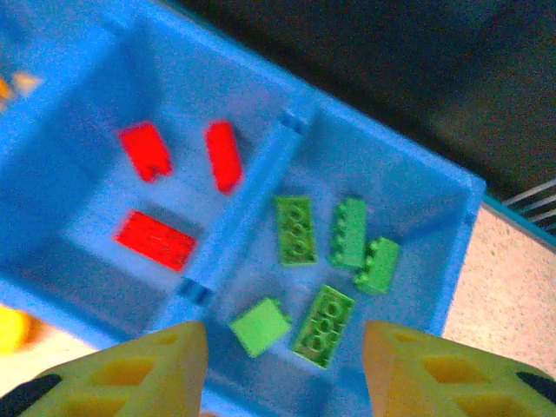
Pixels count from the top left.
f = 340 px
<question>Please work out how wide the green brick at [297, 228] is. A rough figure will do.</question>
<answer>Around 3 centimeters.</answer>
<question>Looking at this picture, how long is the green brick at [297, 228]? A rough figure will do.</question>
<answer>Around 7 centimeters.</answer>
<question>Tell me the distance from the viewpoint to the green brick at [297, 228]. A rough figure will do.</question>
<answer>Around 32 centimeters.</answer>
